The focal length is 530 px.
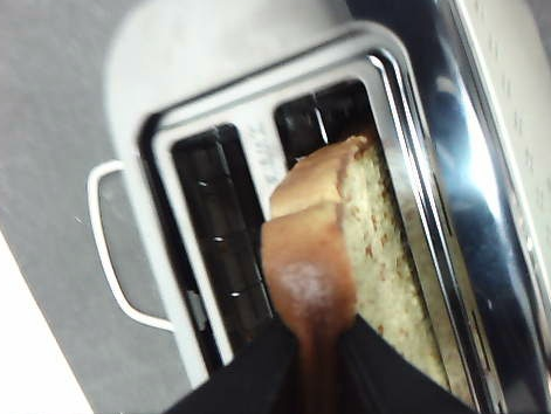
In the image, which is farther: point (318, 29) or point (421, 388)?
point (318, 29)

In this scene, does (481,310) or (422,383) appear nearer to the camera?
(422,383)

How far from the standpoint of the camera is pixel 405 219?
16.5 centimetres

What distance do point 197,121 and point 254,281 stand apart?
7.9 centimetres

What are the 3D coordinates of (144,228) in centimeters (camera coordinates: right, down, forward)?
(-5.6, 0.9, 23.6)

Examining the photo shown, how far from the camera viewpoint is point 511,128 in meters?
0.164

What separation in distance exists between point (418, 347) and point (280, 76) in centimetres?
10.1

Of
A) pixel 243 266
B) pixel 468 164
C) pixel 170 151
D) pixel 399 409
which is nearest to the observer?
pixel 399 409

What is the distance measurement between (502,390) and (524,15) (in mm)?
182

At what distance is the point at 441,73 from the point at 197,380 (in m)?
0.168

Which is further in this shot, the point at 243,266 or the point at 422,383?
the point at 243,266

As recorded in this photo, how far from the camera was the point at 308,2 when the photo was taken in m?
0.168

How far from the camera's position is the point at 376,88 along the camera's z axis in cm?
16.2

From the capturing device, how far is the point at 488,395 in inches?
6.37

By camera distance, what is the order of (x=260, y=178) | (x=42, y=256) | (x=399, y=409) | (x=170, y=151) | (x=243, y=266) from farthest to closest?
(x=42, y=256) → (x=243, y=266) → (x=170, y=151) → (x=260, y=178) → (x=399, y=409)

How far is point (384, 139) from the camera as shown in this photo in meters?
0.164

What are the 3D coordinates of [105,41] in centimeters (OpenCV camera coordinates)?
(-14.5, -14.3, 47.3)

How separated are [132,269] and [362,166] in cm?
41.7

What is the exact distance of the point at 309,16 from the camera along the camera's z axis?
169 millimetres

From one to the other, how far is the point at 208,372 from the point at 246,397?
0.512ft

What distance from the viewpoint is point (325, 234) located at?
0.108 meters

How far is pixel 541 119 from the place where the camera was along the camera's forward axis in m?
0.212

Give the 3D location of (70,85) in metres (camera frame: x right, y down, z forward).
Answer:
(-0.189, -0.113, 0.512)
